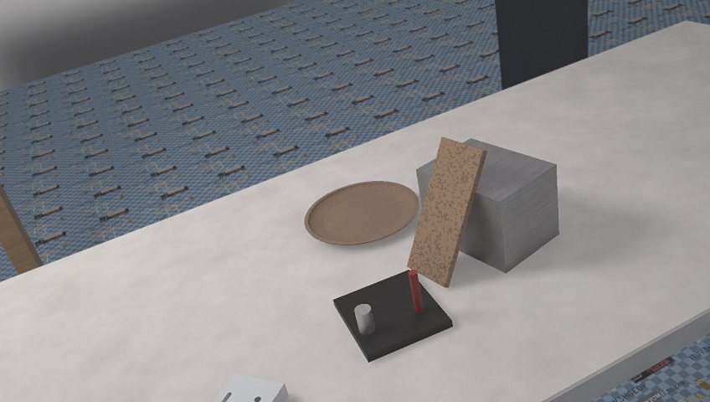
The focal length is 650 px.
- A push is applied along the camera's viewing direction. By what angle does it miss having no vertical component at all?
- Around 30°.
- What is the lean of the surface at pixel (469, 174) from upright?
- Around 31°.
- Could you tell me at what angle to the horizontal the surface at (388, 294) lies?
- Around 0°.
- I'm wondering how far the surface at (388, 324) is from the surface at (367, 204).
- Around 230 millimetres.
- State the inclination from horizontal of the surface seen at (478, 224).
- Around 90°.
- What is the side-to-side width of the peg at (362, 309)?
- Around 15 millimetres.
